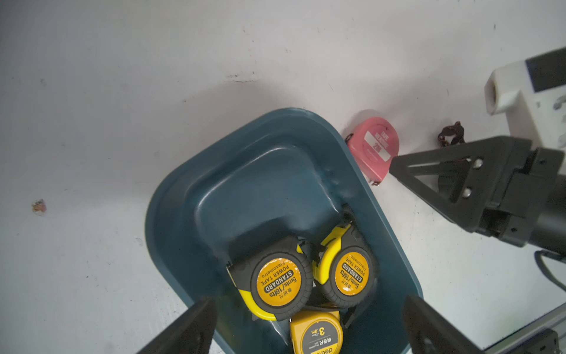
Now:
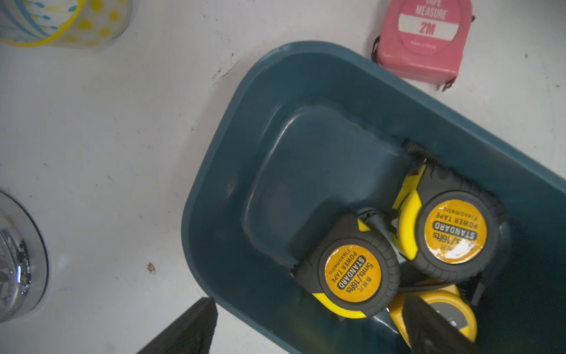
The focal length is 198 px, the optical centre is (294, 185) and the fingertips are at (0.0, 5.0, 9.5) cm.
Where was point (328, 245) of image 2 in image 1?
[269, 253]
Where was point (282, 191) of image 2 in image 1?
[244, 196]
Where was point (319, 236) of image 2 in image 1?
[261, 244]
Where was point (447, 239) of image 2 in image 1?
[347, 276]
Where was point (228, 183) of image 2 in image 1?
[204, 172]
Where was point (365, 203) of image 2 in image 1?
[303, 233]
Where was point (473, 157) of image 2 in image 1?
[375, 232]
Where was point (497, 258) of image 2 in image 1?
[366, 299]
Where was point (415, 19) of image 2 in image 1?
[373, 138]
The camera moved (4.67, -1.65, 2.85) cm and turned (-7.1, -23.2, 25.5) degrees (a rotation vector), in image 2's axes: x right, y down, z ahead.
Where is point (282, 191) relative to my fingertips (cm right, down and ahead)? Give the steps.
Same point in image 1: (244, 196)
Lens distortion: small
Corrected for the turn = (244, 196) rotated by (7.1, 23.2, -25.5) degrees = (327, 174)
Parallax in x = 327 - 282 = 45 px
Pixels from centre = 327 - 294 = 33 px
Depth = (focal length * move right - pixels from centre * move ahead) / parallax = (198 * 4.67 - 33 * 2.85) / 45 = (924.66 - 94.05) / 45 = 830.61 / 45 = 18.5 cm
Right of the camera = (x - centre x) * depth / focal length = (282 - 294) * 18.5 / 198 = -1.1 cm
Down from the camera = (y - centre y) * depth / focal length = (191 - 185) * 18.5 / 198 = 0.6 cm
Offset = (right, down, depth) - fingertips = (-1.1, 0.6, 18.5) - (0.0, 5.0, 9.5) = (-1.1, -4.4, 9.0) cm
Between the fingers? no
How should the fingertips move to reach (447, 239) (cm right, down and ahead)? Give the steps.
Same point in image 1: (347, 276)
Lens distortion: small, but non-square pixels can throw off triangulation
Depth ~ 14.7 cm
Right of the camera ~ 11.3 cm
Down from the camera ~ 3.6 cm
Offset = (right, down, depth) - fingertips = (11.3, 3.6, 14.7) - (0.0, 5.0, 9.5) = (11.3, -1.4, 5.2) cm
Between the fingers? no
